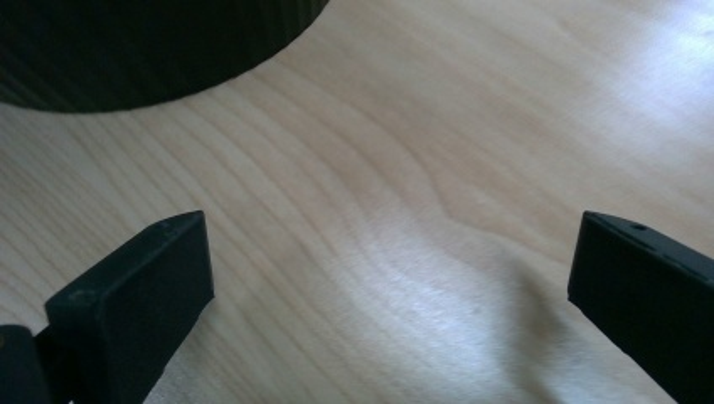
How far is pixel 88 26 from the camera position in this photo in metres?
0.106

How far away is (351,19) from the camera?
162 mm

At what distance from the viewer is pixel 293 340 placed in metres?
0.102

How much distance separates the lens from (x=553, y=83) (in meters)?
0.143

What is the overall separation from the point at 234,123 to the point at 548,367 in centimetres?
12.7

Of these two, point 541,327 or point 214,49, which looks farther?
point 214,49

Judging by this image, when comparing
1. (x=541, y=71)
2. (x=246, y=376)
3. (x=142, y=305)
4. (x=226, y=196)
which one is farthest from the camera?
(x=541, y=71)

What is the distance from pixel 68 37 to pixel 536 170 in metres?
0.153

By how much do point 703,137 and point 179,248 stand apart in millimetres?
173

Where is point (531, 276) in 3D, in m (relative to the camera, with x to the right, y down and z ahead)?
(0.052, 0.023, 0.109)

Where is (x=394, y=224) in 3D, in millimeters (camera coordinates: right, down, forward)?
(12, 7, 117)

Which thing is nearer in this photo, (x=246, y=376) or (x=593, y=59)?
(x=246, y=376)

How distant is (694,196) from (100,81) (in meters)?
0.204

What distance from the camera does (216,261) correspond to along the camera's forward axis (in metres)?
0.113

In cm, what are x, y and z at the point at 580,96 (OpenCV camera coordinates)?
(8.6, -4.0, 14.0)

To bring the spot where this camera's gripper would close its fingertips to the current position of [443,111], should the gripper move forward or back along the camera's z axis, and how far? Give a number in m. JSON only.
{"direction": "forward", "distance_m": 0.025}

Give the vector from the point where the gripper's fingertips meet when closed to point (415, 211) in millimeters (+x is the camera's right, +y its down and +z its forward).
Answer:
(10, -3, 7)

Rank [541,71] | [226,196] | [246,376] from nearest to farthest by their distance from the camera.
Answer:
[246,376]
[226,196]
[541,71]

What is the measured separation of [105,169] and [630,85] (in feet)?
0.653

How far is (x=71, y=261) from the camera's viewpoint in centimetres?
11.3

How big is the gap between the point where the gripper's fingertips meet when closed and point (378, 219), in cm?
0.6

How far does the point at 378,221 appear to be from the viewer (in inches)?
4.64

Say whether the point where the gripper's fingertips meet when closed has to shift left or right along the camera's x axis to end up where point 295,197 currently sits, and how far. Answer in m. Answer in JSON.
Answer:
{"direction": "left", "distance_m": 0.029}

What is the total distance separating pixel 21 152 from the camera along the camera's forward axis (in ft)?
0.430

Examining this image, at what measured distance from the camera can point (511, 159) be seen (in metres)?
0.128

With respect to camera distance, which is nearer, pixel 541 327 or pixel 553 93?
pixel 541 327

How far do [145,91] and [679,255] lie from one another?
0.524 feet
